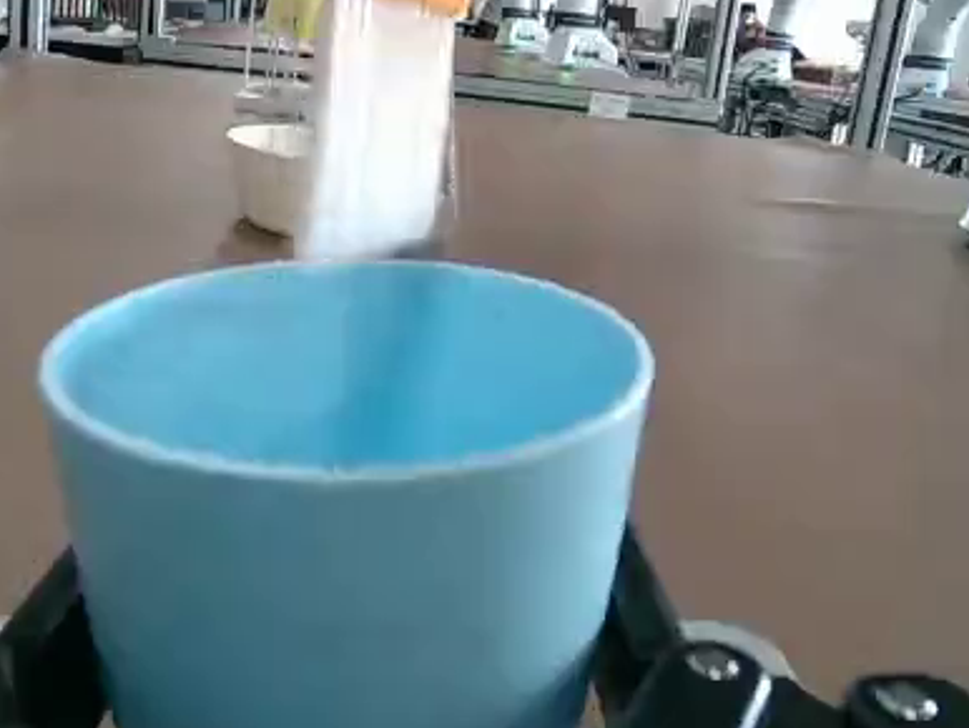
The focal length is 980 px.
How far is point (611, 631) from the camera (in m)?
0.118
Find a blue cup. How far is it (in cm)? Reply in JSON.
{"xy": [350, 475], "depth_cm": 9.2}
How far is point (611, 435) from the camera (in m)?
0.104
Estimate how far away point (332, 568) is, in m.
0.093
